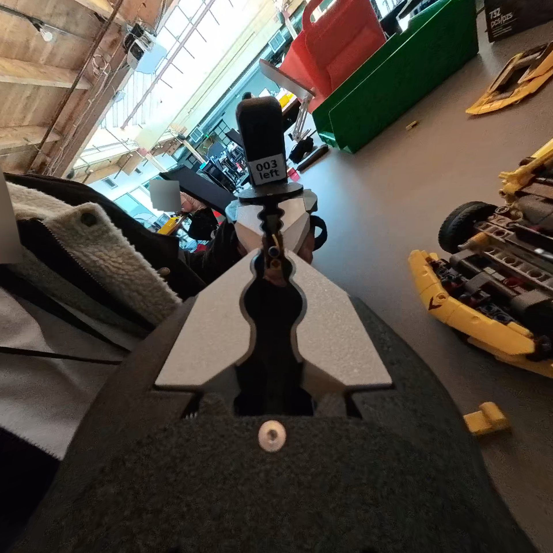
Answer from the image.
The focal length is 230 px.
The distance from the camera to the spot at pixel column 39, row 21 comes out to 290cm.
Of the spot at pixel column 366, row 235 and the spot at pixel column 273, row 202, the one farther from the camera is the spot at pixel column 366, row 235.
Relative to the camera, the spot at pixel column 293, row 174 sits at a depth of 72cm.
